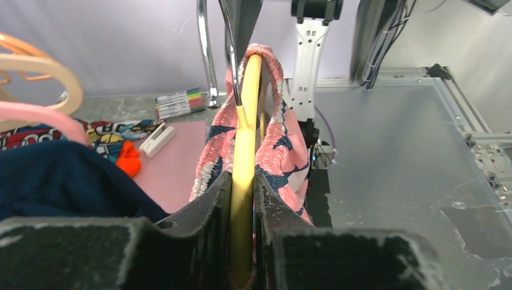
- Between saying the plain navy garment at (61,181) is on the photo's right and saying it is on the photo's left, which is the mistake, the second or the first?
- the first
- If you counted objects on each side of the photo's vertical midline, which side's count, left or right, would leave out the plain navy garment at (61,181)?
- right
